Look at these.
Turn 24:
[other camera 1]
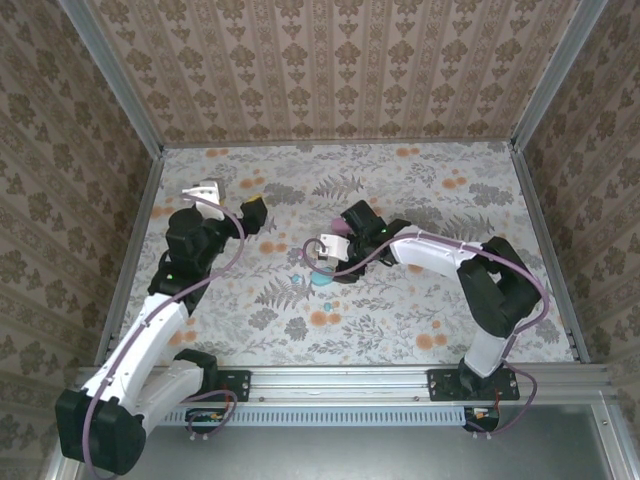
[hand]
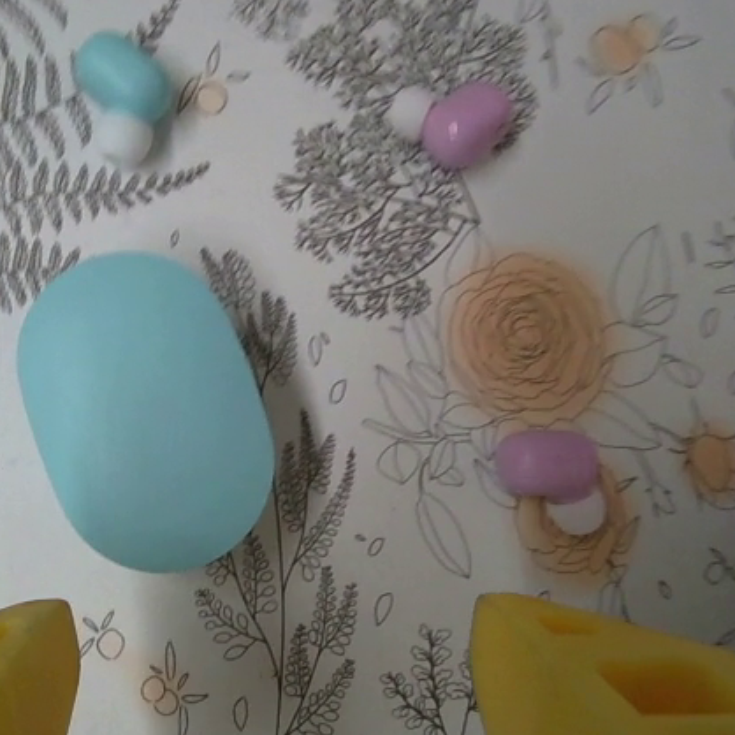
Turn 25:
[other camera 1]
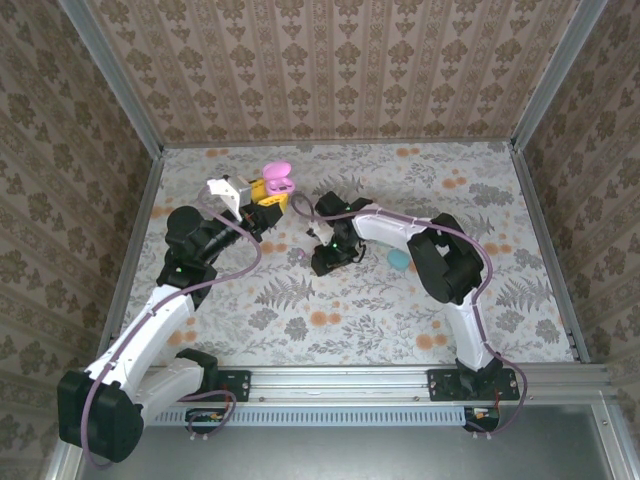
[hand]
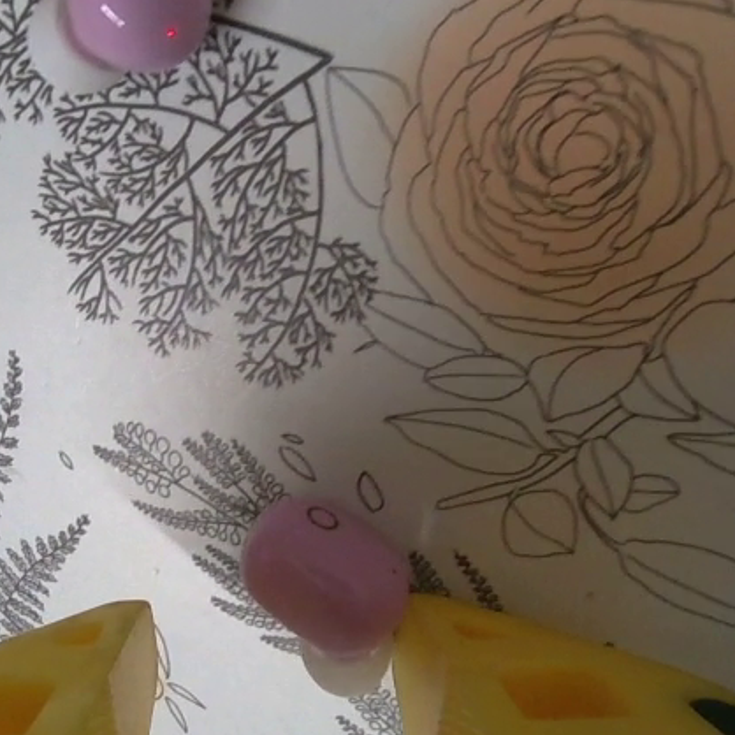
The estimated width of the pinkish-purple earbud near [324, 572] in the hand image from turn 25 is 2.2 cm.
